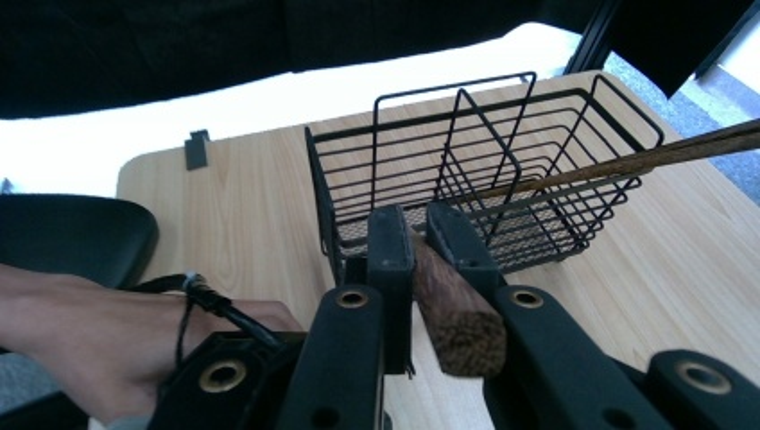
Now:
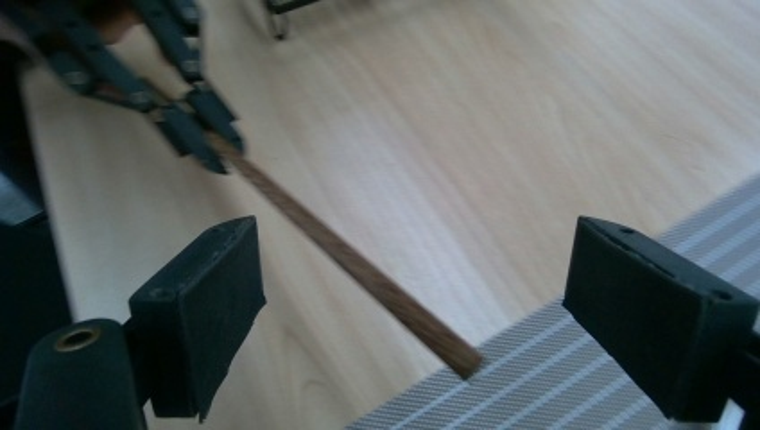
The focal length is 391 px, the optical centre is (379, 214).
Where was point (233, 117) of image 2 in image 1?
moved
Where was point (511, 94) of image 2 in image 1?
out of view
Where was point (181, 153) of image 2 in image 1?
moved
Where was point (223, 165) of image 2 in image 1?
moved
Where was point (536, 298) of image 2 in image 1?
out of view
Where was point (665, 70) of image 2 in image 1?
out of view
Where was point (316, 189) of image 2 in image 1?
out of view
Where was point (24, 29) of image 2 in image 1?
moved
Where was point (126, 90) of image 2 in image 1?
moved
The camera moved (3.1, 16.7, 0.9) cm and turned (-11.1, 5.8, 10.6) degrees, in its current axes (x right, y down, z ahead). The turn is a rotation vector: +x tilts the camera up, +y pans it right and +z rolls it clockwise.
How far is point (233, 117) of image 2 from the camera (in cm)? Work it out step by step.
Match in image 1: it moved, so can't triangulate
Estimated depth: about 18.6 cm
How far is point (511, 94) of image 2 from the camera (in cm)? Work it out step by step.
Match in image 1: out of view, so can't triangulate
Estimated depth: about 28.3 cm
